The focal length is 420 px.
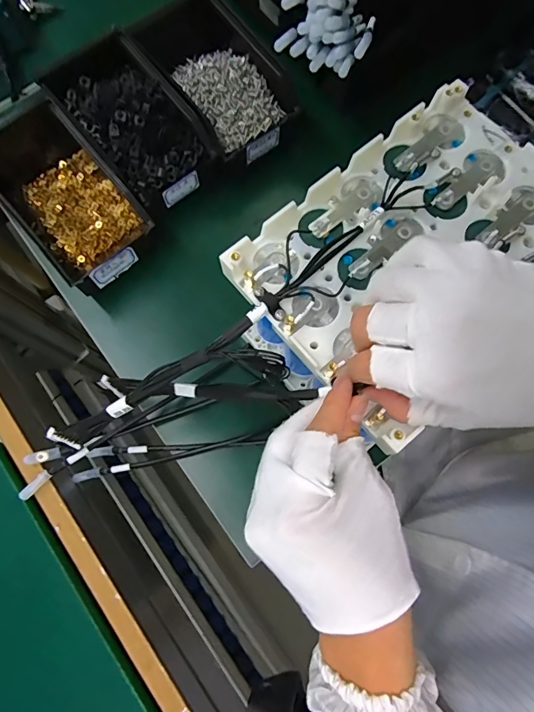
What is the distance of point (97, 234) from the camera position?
0.454 m

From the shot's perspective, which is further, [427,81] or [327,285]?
[427,81]

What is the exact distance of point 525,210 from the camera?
1.012ft

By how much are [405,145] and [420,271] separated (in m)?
0.170

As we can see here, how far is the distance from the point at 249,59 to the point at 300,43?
0.277 ft

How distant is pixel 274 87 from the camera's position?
474 millimetres

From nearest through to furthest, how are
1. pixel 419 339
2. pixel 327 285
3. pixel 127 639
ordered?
1. pixel 419 339
2. pixel 327 285
3. pixel 127 639

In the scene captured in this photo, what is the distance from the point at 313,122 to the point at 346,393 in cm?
40.6

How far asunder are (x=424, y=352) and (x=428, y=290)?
0.032m

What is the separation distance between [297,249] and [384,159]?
10.0 centimetres

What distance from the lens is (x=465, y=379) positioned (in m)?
0.188

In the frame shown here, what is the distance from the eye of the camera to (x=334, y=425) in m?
0.218

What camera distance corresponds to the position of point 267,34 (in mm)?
552

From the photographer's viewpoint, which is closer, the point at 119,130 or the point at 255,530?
the point at 255,530

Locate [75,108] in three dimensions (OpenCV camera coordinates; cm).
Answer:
(-19.9, -25.6, 45.5)

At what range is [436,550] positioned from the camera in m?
0.386

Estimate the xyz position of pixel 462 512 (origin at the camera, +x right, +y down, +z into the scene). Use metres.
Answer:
(0.176, 0.142, 0.364)

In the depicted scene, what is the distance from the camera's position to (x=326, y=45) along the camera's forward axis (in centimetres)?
41.1

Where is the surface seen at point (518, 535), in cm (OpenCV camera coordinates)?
(19.4, 13.9, 30.9)

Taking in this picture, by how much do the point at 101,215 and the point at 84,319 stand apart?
0.379 feet

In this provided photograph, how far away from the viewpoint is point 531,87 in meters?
0.484

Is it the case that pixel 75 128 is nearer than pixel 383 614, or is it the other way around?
pixel 383 614

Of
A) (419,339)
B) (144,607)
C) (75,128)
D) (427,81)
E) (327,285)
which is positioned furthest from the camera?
(427,81)
